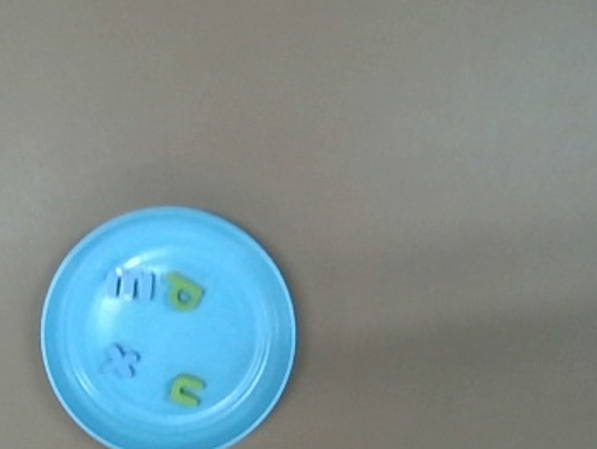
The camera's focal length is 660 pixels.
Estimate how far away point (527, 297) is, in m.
0.551
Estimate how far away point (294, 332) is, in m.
0.517
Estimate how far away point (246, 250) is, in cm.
52.1
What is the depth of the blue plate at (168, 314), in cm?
52.0
